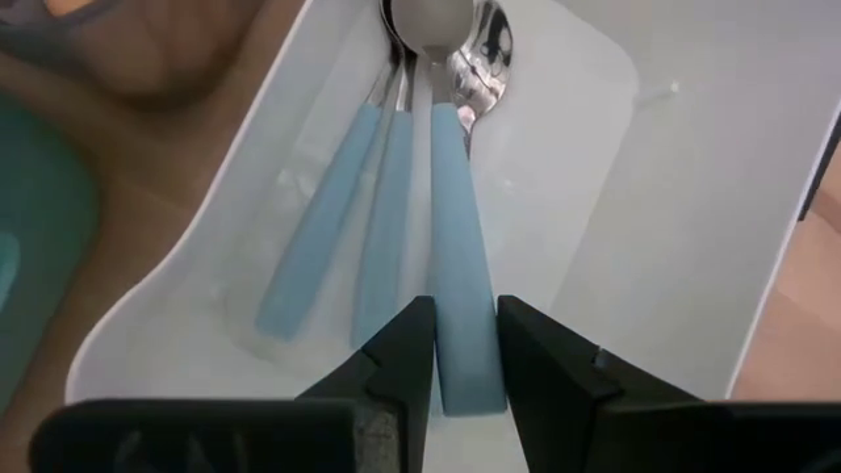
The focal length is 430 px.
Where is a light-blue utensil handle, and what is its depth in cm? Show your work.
Location: (291, 294)
Endpoints: (271, 334), (378, 107)
Span in the image = √((378 − 271)² + (334 − 107)²) = 251 px
Real span ≈ 9.0 cm
Depth = focal length × real span ÷ span in the image = 430 × 9.0 ÷ 251 = 15.4 cm
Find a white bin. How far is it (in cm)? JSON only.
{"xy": [644, 178], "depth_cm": 16.6}
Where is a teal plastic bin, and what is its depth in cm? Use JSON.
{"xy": [47, 189], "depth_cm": 13.5}
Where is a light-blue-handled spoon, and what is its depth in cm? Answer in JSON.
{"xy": [460, 41], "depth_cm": 15.2}
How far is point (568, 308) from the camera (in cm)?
17.1
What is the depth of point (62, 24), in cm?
12.0
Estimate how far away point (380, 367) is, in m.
0.068
